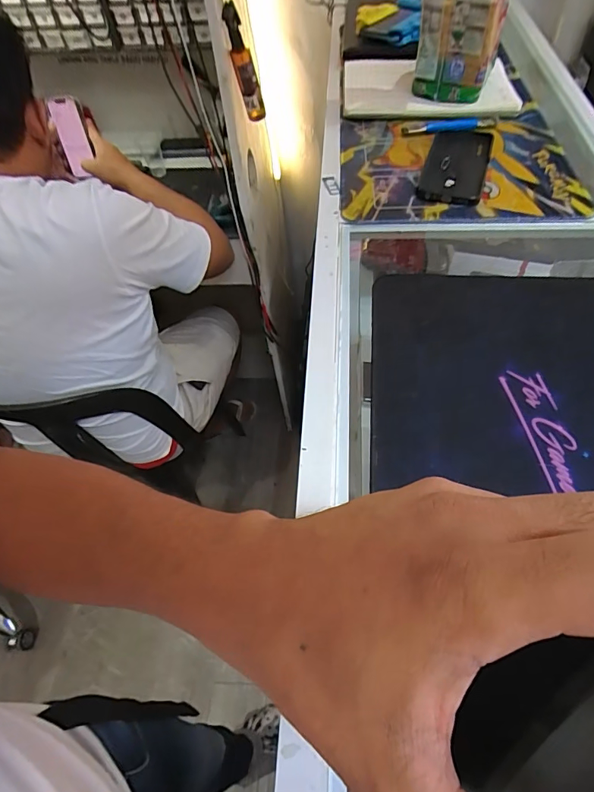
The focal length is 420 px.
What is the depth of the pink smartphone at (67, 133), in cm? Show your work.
Edge pixels: (61, 97), (83, 178)
Actual span across the view ≈ 18.6 cm
Span in the image = √((83 − 61)² + (178 − 97)²) = 84 px
Depth = focal length × actual span ÷ span in the image = 420 × 18.6 ÷ 84 = 93.0 cm
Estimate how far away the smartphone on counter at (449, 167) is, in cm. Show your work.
Edge pixels: (417, 197), (492, 135)
Actual span across the view ≈ 12.7 cm
Span in the image = √((492 − 417)² + (197 − 135)²) = 97 px
Depth = focal length × actual span ÷ span in the image = 420 × 12.7 ÷ 97 = 55.0 cm
